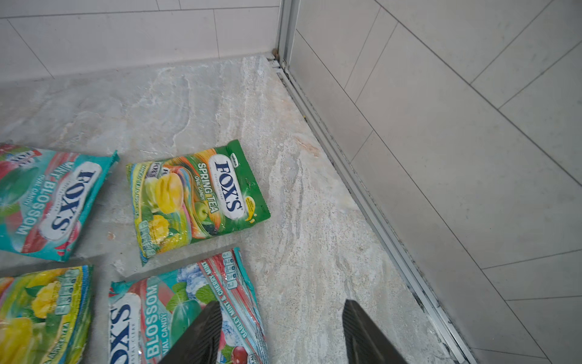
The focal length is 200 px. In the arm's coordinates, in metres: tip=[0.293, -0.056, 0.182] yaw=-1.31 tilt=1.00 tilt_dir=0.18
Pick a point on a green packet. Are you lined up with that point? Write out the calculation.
Green packet: pixel (197, 196)
Going straight down, the gripper lands at: (261, 320)
Offset right in the picture: about -0.090 m
Offset up in the picture: about 0.133 m
Picture right, in the arm's axes = (cos(yaw), sin(yaw)) = (cos(-1.31), sin(-1.31)) = (0.258, -0.966)
Picture up, in the arm's axes = (-sin(yaw), cos(yaw)) = (0.966, 0.258)
Move = offset right * picture right + offset up * picture up = -0.090 * (0.258, -0.966) + 0.133 * (0.966, 0.258) = (0.105, 0.121) m
Goal = tip + move = (0.293, -0.056) + (0.105, 0.121) = (0.398, 0.065) m
Length of the move = sqrt(0.105^2 + 0.121^2) = 0.160 m
Lined up (within 0.02 m)? 0.160 >= 0.02, so no
